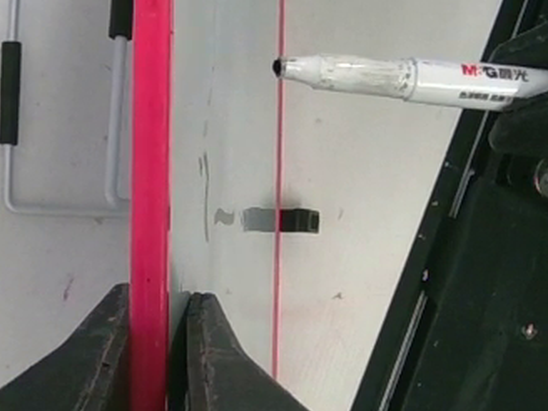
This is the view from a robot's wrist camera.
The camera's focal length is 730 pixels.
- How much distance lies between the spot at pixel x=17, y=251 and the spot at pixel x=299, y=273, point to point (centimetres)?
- 16.7 centimetres
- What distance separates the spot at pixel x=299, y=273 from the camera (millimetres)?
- 440 millimetres
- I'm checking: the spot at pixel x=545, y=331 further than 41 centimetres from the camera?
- Yes
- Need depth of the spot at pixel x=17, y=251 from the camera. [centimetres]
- 36.5 centimetres
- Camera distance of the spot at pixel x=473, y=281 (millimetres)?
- 497 millimetres
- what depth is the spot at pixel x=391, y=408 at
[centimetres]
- 47.3 centimetres
